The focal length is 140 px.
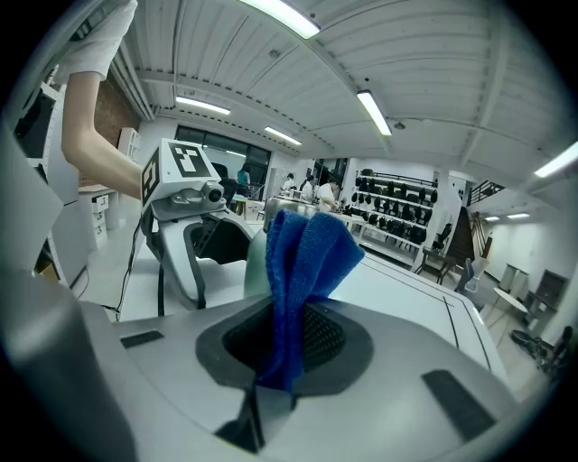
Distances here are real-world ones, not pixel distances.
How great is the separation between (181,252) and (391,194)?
3576 mm

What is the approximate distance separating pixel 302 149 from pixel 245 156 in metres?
2.09

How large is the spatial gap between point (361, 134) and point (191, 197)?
3886 millimetres

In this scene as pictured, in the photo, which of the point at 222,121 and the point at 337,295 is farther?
the point at 222,121

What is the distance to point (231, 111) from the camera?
2668mm

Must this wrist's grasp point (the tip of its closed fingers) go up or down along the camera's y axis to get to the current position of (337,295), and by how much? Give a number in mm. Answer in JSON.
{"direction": "down", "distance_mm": 61}

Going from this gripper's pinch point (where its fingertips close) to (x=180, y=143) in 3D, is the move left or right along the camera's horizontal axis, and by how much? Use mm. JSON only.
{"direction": "left", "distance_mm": 127}

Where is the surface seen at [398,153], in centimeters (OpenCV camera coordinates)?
(284.9, -197.5, 274.7)

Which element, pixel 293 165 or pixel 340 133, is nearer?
pixel 340 133

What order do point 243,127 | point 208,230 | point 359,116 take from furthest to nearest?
point 243,127 → point 359,116 → point 208,230

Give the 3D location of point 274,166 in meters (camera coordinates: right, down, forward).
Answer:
(-0.589, -2.212, 4.554)

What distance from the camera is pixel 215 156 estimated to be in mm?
3803

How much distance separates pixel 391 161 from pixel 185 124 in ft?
27.82

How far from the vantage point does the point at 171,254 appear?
93 millimetres

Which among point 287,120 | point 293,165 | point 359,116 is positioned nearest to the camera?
point 359,116

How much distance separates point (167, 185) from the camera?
100mm

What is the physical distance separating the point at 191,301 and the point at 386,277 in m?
0.39

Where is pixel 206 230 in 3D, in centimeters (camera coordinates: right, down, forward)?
(-11.8, 0.3, 17.2)

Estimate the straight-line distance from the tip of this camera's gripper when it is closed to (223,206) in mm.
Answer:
145

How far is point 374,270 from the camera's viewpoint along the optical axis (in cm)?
32.9

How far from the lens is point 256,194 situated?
4.96m

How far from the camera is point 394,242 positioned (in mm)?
3619

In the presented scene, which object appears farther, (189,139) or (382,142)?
(189,139)

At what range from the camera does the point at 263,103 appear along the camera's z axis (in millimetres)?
2265

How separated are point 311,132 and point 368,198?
2.38 metres

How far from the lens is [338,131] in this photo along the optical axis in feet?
9.53

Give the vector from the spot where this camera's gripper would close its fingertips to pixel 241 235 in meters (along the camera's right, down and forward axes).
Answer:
(-0.064, -0.044, 0.084)
